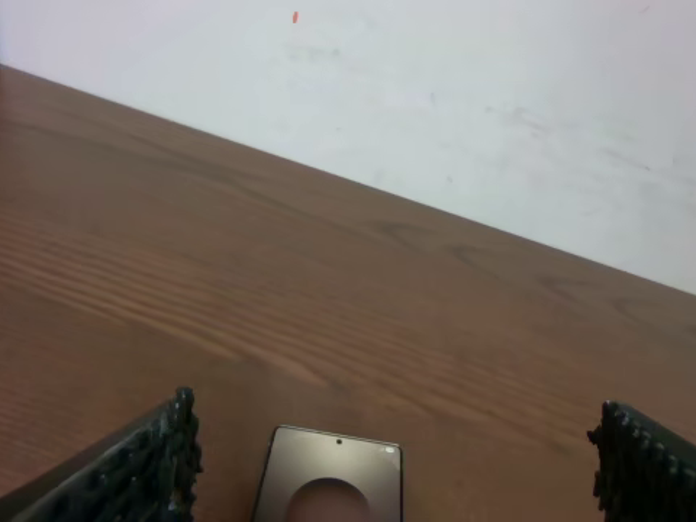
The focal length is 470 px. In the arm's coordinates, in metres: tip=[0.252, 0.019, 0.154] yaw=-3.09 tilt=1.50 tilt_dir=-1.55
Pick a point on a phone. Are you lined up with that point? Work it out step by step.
Phone: at (334, 473)
Going straight down, the gripper lands: below the image
Error right in the image ≈ 0.010 m
Error up in the image ≈ 0.097 m
Image right, in the arm's axes = (cos(yaw), sin(yaw)) = (cos(-3.09), sin(-3.09)) = (-0.999, -0.052)
Image up, in the arm's axes = (-sin(yaw), cos(yaw)) = (0.052, -0.999)
Move = error right × image right + error up × image up = 0.010 × (-0.999, -0.052) + 0.097 × (0.052, -0.999) = (-0.005, -0.097) m
New position = tip + move = (0.252, 0.019) + (-0.005, -0.097) = (0.247, -0.078) m
Distance to move = √((-0.005)² + (-0.097)²) = 0.097 m
Lined up (within 0.02 m)? 0.097 ≥ 0.02, so no
